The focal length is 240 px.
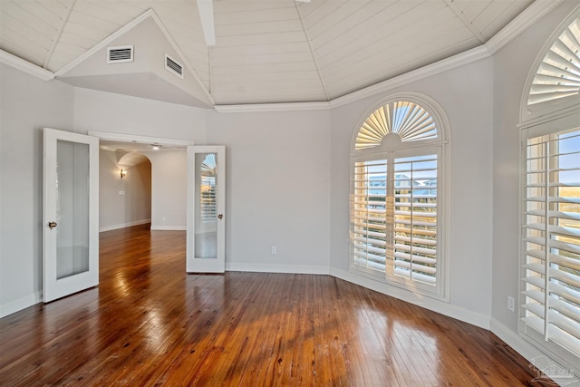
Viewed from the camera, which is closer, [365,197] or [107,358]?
[107,358]

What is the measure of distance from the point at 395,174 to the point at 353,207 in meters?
0.83

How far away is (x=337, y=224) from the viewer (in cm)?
395

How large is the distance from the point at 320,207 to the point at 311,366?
248 cm

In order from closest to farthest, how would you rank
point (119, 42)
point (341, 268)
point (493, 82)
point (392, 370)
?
point (392, 370) < point (493, 82) < point (119, 42) < point (341, 268)

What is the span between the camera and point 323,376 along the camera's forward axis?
1.82 metres

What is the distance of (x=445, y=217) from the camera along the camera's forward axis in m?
2.74

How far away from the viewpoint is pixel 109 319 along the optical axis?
2641 mm

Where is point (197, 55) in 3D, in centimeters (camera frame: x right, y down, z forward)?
(-135, -200, 345)

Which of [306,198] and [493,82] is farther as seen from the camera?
[306,198]

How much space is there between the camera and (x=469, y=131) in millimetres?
2607

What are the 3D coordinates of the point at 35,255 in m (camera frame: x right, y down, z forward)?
(-3.15, 0.76, 2.96)

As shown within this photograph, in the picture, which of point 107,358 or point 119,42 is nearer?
point 107,358

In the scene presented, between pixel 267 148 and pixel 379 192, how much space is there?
202 centimetres

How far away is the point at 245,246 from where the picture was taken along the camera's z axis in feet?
14.1

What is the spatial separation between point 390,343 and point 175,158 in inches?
340

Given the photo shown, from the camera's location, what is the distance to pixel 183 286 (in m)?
3.58

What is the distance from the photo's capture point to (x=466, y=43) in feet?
8.34

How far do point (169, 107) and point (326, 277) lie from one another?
12.8ft

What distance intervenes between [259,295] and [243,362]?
4.30 ft

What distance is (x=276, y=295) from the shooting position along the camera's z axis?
10.7ft

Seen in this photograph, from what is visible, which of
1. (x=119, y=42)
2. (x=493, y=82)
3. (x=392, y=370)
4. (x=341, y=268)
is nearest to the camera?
(x=392, y=370)

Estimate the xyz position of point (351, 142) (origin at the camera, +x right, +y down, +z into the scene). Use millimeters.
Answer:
(960, -796, 3736)
